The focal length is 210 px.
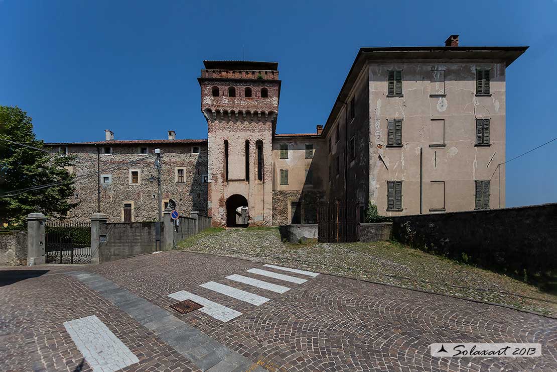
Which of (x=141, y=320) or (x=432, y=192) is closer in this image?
(x=141, y=320)

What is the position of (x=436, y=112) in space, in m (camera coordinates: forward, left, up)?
(12.80, -9.47, 4.40)

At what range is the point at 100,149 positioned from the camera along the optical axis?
24.3 metres

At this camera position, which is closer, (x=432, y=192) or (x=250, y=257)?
(x=250, y=257)

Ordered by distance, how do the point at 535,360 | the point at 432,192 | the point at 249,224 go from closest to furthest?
the point at 535,360
the point at 432,192
the point at 249,224

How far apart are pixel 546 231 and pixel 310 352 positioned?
683 cm

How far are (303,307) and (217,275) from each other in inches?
122

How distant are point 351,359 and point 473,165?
14759 millimetres

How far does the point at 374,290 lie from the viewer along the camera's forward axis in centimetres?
502

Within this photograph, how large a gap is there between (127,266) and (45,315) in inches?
160

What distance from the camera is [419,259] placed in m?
8.08

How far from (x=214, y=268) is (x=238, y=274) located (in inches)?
47.4

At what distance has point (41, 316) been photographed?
399 cm

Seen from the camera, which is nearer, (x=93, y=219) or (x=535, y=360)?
(x=535, y=360)

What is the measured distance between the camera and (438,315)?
3.85 m

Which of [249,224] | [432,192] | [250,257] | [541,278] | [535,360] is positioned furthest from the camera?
[249,224]

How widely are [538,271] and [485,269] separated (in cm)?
129

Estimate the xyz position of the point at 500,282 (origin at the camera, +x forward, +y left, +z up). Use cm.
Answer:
(560, -581, -251)

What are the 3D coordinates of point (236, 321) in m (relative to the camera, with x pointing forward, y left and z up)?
(3.71, 0.74, -2.35)

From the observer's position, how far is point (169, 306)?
4.32 meters

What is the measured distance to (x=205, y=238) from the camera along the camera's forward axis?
14180 millimetres

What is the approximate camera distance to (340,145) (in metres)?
18.2

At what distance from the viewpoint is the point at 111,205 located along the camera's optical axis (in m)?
24.4
